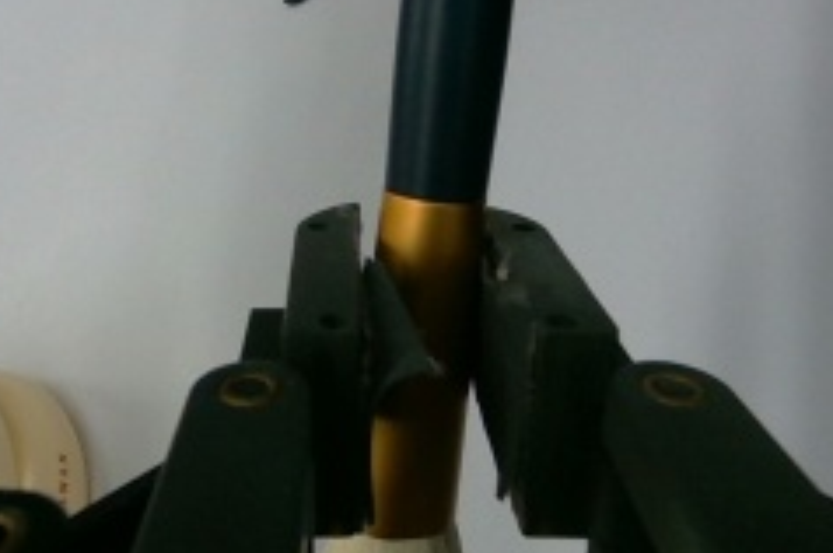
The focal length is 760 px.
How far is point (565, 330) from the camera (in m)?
0.067
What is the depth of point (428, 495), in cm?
8.8
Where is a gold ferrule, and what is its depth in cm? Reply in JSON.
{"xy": [428, 250], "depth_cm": 8.4}
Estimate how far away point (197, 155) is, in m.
0.304
